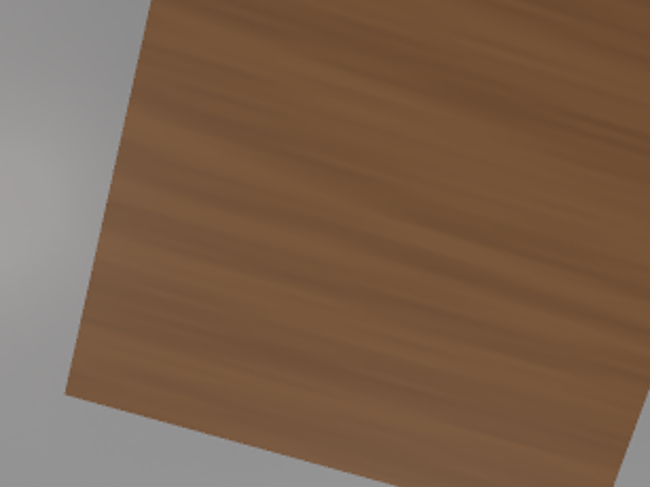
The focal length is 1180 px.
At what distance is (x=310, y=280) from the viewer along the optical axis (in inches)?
5.16

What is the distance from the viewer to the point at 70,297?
0.18m

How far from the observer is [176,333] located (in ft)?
0.45

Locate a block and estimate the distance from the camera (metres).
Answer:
(407, 189), 0.126 metres

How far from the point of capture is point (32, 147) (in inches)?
6.99

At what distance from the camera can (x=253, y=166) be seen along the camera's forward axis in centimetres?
12.8
